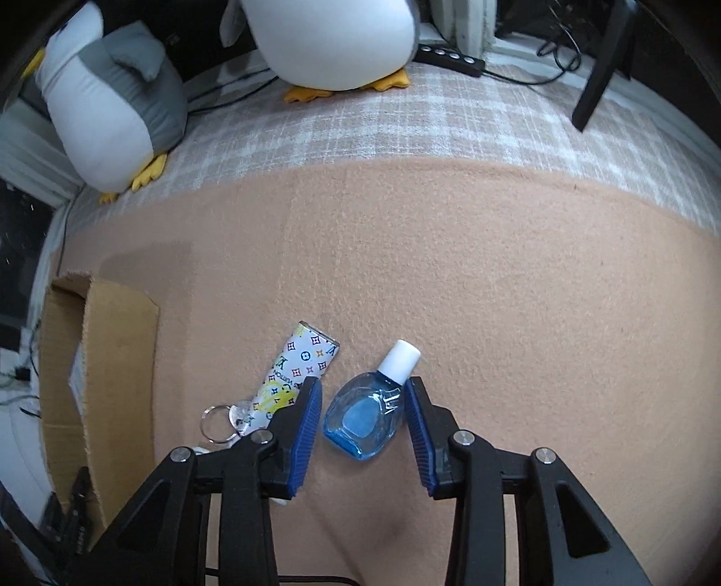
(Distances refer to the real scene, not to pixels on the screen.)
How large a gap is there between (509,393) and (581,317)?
0.195 feet

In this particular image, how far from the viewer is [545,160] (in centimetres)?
13.6

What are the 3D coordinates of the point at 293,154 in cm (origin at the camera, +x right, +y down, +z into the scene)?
(-4.9, -11.3, 17.2)

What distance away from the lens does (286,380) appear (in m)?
0.126

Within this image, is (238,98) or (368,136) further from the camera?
(238,98)

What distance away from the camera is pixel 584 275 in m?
0.118

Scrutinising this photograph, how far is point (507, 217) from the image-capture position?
0.436 ft

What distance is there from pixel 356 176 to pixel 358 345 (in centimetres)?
10.0

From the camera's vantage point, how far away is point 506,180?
0.136m

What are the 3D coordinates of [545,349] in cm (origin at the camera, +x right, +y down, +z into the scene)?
(9.2, 1.9, 11.7)

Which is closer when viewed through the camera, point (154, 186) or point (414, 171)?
point (414, 171)

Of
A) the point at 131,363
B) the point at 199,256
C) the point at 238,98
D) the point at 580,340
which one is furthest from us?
the point at 238,98

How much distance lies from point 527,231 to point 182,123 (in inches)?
12.96

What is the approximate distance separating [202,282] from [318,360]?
10.2cm

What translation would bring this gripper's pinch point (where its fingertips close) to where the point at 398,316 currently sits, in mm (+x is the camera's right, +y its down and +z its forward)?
(16, -35, 6)

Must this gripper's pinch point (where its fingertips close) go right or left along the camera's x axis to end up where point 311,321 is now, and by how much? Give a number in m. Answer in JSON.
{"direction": "left", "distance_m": 0.028}

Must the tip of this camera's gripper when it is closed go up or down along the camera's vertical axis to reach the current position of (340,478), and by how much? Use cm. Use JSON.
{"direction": "down", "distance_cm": 4.9}

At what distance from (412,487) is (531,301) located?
4.38 inches

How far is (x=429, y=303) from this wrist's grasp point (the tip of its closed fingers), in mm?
52

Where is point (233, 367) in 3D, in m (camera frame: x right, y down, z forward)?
(-0.075, 0.032, 0.147)

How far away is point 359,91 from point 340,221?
0.436 feet

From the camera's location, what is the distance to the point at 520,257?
5.03 inches

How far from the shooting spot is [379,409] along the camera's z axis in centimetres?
10.8

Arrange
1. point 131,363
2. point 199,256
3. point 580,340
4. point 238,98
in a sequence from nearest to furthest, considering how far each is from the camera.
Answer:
point 580,340 < point 131,363 < point 199,256 < point 238,98

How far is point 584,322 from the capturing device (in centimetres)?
11.4

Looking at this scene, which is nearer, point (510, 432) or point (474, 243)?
point (510, 432)

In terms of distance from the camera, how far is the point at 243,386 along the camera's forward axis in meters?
0.144
